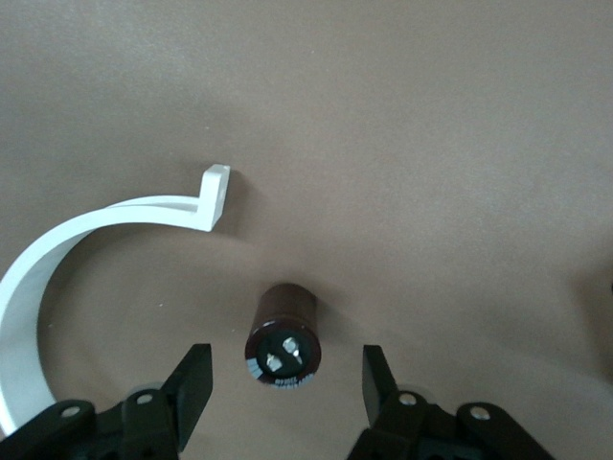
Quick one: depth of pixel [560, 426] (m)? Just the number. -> 0.195
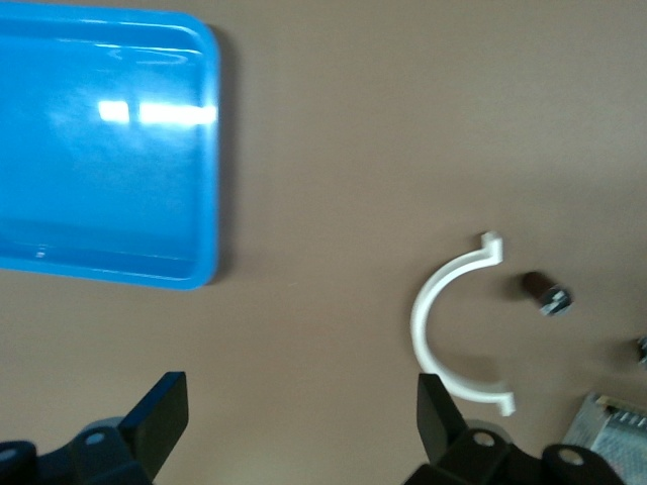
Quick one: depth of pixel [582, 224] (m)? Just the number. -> 0.380
